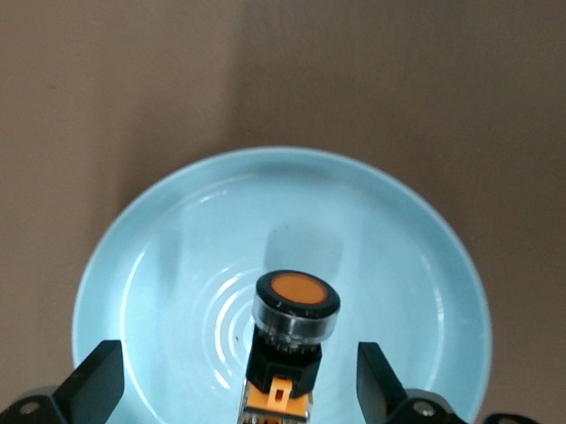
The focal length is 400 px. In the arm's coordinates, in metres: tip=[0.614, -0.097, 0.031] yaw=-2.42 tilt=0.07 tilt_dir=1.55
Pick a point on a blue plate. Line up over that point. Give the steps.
Blue plate: pixel (140, 272)
Spot straight below the gripper: (246, 336)
Offset right in the image ≈ -0.049 m
Offset up in the image ≈ 0.032 m
Image right, in the arm's axes = (cos(yaw), sin(yaw)) = (cos(-2.42), sin(-2.42)) = (-0.751, -0.661)
Image up, in the arm's axes = (-sin(yaw), cos(yaw)) = (0.661, -0.751)
Move = offset right × image right + offset up × image up = -0.049 × (-0.751, -0.661) + 0.032 × (0.661, -0.751) = (0.058, 0.008) m
Target = tip + move = (0.614, -0.097) + (0.058, 0.008) = (0.672, -0.089) m
Distance to move = √(0.058² + 0.008²) = 0.059 m
Lined up before moving (within 0.02 m)? 0.059 ≥ 0.02, so no
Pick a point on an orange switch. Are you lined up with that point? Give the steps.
Orange switch: pixel (288, 348)
Spot straight below the gripper: (246, 336)
Offset right in the image ≈ 0.019 m
Offset up in the image ≈ 0.011 m (measured in the arm's xy plane; from this camera angle, the point appears below the landing spot)
Image right, in the arm's axes = (cos(yaw), sin(yaw)) = (cos(-2.42), sin(-2.42)) = (-0.751, -0.661)
Image up, in the arm's axes = (-sin(yaw), cos(yaw)) = (0.661, -0.751)
Move = offset right × image right + offset up × image up = 0.019 × (-0.751, -0.661) + 0.011 × (0.661, -0.751) = (-0.007, -0.021) m
Target = tip + move = (0.614, -0.097) + (-0.007, -0.021) = (0.607, -0.118) m
Distance to move = √((-0.007)² + (-0.021)²) = 0.022 m
Lined up (within 0.02 m)? 0.022 ≥ 0.02, so no
